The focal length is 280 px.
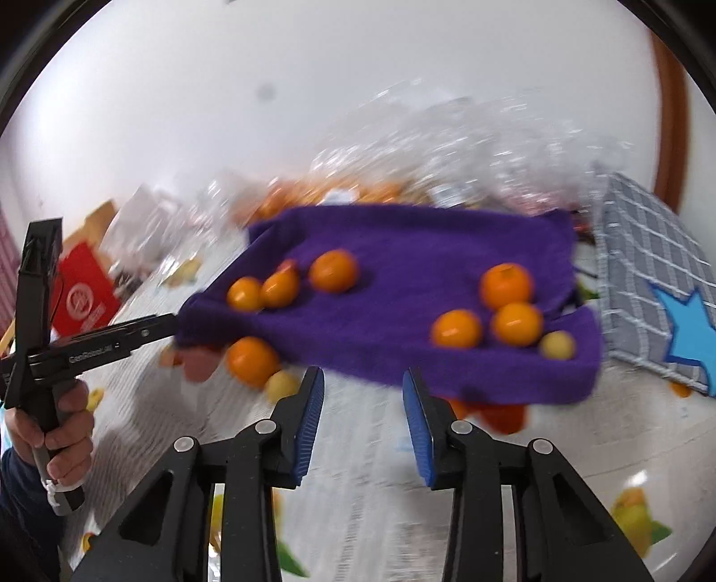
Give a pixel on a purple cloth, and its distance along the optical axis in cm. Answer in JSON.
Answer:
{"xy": [403, 278], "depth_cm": 26.3}

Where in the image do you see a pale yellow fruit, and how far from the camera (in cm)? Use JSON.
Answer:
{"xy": [282, 385], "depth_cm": 17.0}

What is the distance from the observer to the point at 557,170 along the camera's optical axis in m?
0.245

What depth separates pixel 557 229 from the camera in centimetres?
24.8

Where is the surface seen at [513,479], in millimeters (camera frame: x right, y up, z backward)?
(45, -52, -61)

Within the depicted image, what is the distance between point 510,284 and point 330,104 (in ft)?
1.387

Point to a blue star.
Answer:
(658, 296)

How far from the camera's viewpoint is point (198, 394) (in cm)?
19.3

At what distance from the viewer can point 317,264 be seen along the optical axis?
25.1cm

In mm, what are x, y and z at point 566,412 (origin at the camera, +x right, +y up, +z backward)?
(139, -74, -140)

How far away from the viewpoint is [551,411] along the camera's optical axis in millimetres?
144

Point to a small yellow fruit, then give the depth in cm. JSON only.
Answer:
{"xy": [557, 345], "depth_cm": 15.7}

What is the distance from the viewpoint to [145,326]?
168 mm

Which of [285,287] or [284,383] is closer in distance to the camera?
[284,383]

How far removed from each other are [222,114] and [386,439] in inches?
24.67

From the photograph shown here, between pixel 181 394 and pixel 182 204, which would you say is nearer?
pixel 181 394

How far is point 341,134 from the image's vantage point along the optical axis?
1.260 ft

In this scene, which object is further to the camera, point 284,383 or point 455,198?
point 455,198

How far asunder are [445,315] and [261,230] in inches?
9.77

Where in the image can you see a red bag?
(85, 296)

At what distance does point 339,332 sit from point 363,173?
1.017 feet

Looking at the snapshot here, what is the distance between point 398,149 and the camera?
375mm
